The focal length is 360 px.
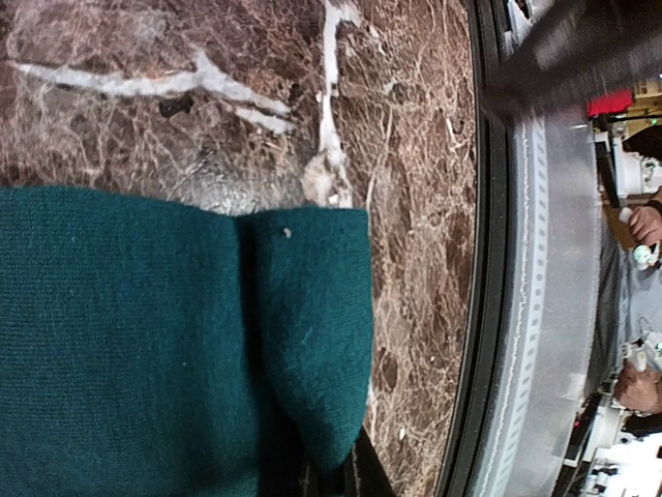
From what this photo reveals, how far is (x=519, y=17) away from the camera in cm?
23.5

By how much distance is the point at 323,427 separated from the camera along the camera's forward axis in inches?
2.92

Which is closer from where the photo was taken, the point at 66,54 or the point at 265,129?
the point at 66,54

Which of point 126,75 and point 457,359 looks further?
point 457,359

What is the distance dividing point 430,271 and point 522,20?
10.83 inches

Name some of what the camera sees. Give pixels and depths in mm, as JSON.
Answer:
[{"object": "folded dark teal-green fabric sock", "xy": [155, 342], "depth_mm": 64}]

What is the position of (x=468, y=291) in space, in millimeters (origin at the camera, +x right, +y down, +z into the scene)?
(69, 20, 158)

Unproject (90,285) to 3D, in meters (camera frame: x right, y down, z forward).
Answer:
(-0.043, 0.007, 0.056)

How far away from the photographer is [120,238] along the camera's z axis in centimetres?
6.0

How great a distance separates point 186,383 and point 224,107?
0.065 m

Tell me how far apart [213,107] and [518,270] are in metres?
0.195

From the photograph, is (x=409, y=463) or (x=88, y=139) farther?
(x=409, y=463)

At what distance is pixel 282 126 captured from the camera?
0.301 ft

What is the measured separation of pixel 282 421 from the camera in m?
0.081

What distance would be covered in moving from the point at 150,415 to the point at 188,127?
0.064 m

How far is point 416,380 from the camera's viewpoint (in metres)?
0.133

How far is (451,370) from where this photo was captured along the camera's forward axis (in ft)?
0.496

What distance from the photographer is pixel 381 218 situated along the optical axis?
11.7 cm
